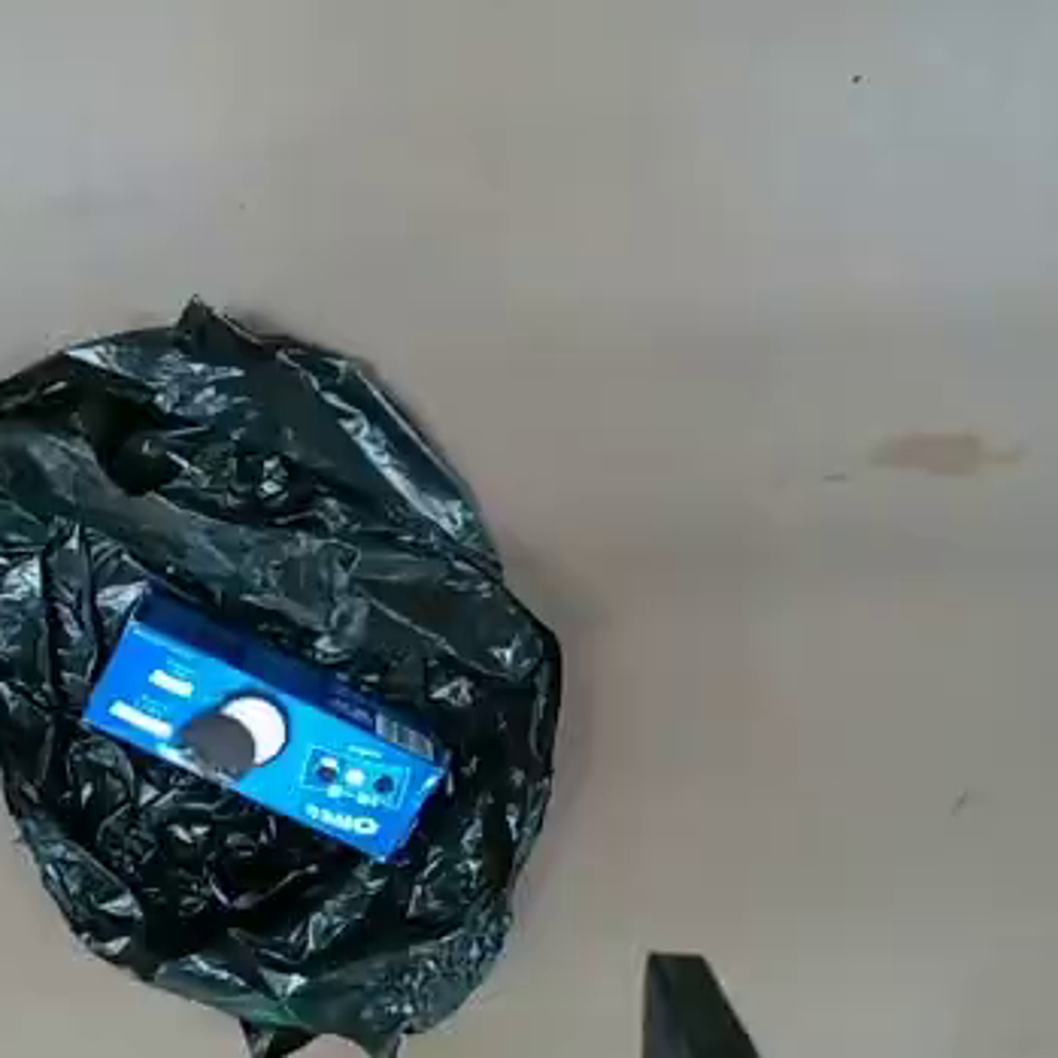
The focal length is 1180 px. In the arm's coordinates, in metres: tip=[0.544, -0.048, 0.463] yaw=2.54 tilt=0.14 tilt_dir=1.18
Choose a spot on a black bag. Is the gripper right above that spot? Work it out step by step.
Black bag: pixel (222, 498)
Spot straight below the gripper: (335, 483)
Error right in the picture ≈ -0.050 m
Error up in the picture ≈ -0.007 m
Picture right, in the arm's axes = (cos(yaw), sin(yaw)) = (cos(2.54), sin(2.54)) = (-0.824, 0.566)
Picture up, in the arm's axes = (-sin(yaw), cos(yaw)) = (-0.566, -0.824)
Move = error right × picture right + error up × picture up = -0.050 × (-0.824, 0.566) + (-0.007) × (-0.566, -0.824) = (0.045, -0.023) m
Target = tip + move = (0.544, -0.048) + (0.045, -0.023) = (0.589, -0.071) m
Distance to move = √(0.045² + (-0.023)²) = 0.051 m
Lined up (within 0.02 m)? 0.051 ≥ 0.02, so no
